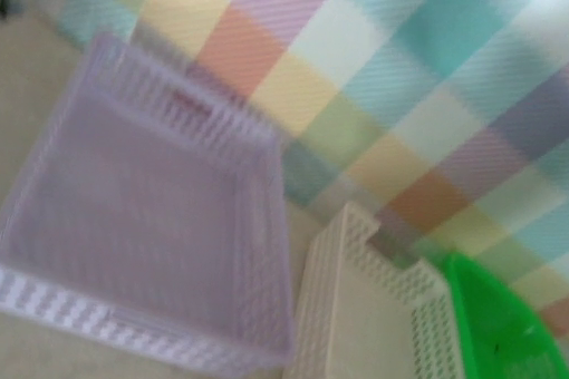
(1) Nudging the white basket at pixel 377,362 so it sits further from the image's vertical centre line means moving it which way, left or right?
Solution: right
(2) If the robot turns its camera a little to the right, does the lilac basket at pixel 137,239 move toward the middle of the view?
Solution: no
